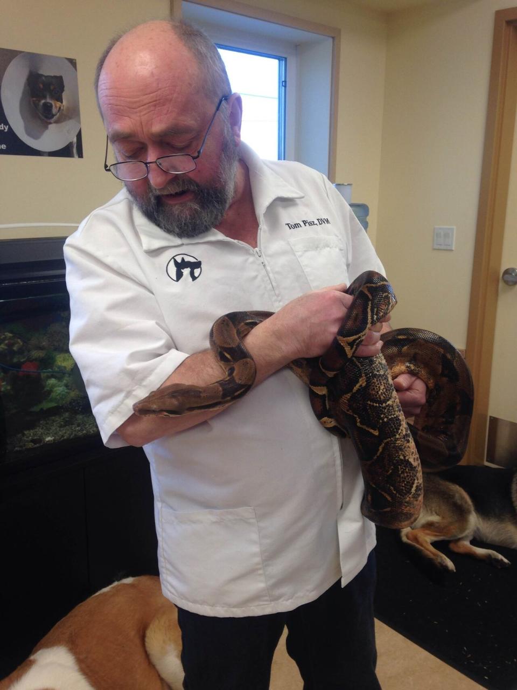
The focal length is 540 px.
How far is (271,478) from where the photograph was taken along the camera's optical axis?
1.27m

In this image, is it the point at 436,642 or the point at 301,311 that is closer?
the point at 301,311

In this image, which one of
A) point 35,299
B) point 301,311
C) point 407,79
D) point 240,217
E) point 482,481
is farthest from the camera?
point 407,79

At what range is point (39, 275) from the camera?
2188mm

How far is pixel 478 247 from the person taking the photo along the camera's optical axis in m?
3.54

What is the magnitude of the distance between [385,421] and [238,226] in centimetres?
63

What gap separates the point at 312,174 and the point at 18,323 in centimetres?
139

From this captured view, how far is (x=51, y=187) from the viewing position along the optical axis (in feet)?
8.27

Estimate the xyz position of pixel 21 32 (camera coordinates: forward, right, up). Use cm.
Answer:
(231, -102, 135)

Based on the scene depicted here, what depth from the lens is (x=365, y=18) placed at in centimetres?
369

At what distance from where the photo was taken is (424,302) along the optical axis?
3918 millimetres

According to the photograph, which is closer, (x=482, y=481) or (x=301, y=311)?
(x=301, y=311)

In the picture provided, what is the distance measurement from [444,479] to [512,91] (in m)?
2.42

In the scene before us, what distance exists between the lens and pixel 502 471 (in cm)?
325

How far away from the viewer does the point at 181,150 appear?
1248 millimetres

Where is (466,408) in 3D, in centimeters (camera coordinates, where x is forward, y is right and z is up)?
(165, 64, -19)

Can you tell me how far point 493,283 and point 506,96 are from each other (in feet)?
3.82

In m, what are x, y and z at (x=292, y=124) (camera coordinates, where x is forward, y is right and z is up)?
(3.87, 0.25, 1.59)

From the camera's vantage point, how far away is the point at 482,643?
92.9 inches

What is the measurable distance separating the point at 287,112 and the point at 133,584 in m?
3.20

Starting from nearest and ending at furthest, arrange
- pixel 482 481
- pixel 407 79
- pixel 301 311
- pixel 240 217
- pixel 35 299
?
pixel 301 311
pixel 240 217
pixel 35 299
pixel 482 481
pixel 407 79

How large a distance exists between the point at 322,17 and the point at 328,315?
307cm
